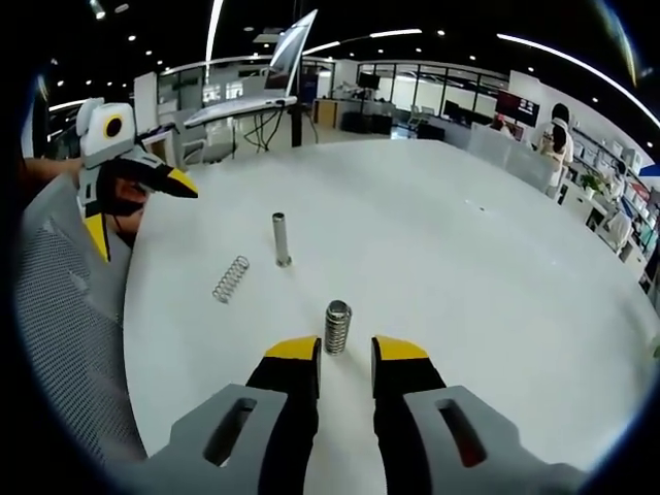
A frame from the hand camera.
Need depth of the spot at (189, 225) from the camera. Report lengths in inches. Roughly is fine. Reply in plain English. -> Relative to the camera, the spot at (189, 225) sits at a depth of 11 inches.
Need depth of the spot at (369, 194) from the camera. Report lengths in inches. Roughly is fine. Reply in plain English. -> Relative to the camera, the spot at (369, 194) sits at a depth of 15 inches.
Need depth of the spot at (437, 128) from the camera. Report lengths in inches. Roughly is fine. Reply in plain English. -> Relative to the camera, the spot at (437, 128) sits at a depth of 148 inches.
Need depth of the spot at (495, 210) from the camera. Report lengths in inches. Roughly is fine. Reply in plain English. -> Relative to the camera, the spot at (495, 210) sits at a depth of 15 inches.
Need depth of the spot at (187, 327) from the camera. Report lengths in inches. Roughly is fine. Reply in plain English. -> Relative to the camera, the spot at (187, 327) sits at a depth of 6 inches.
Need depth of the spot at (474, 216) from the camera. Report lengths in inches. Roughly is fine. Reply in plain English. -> Relative to the camera, the spot at (474, 216) sits at a depth of 14 inches.
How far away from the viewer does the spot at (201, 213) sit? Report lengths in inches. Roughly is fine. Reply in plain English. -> Seen from the camera, the spot at (201, 213) lies at a depth of 12 inches.
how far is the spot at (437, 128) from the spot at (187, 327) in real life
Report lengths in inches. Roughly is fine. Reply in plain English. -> The spot at (437, 128) lies at a distance from the spot at (187, 327) of about 193 inches.
